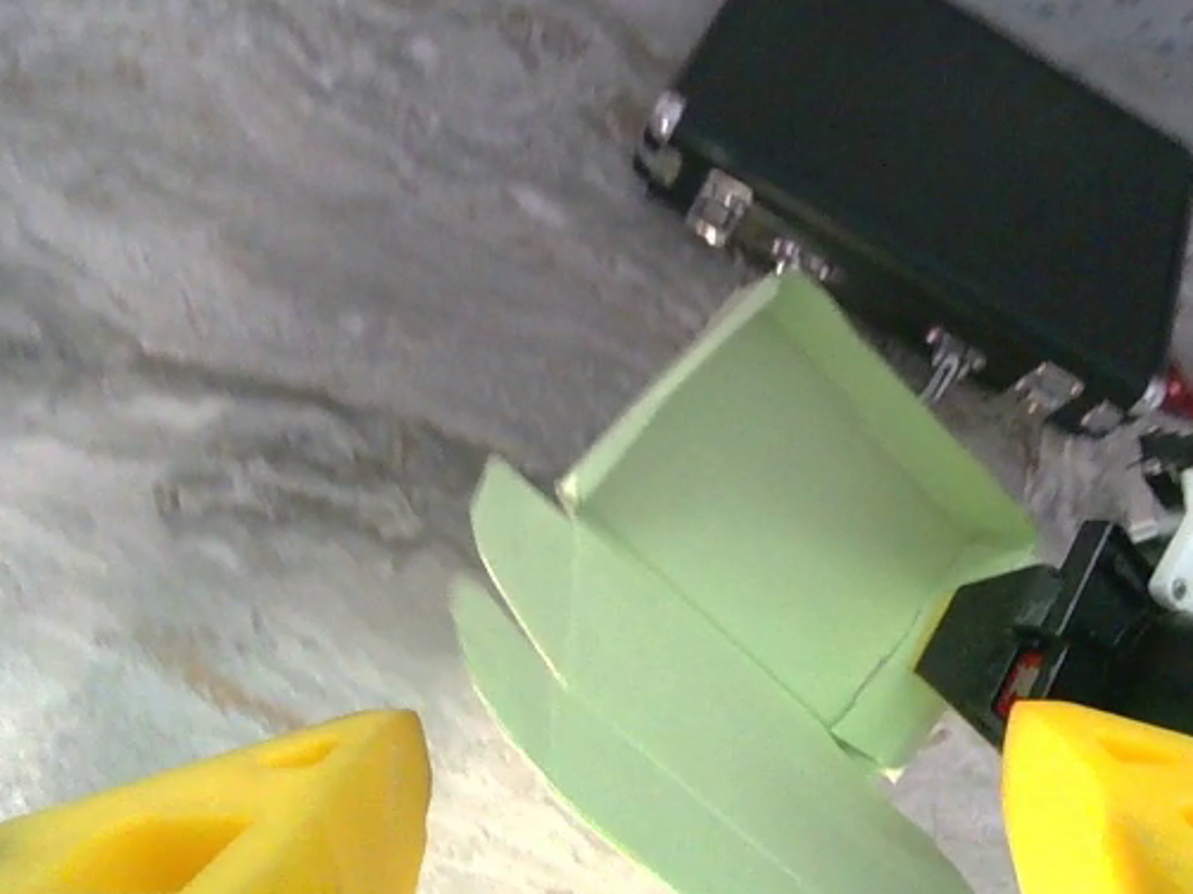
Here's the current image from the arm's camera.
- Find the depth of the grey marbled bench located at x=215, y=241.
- Approximately 42.1 centimetres.
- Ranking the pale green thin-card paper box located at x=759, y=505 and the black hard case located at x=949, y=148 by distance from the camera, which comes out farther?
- That would be the black hard case.
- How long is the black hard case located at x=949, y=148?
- around 29.2 centimetres
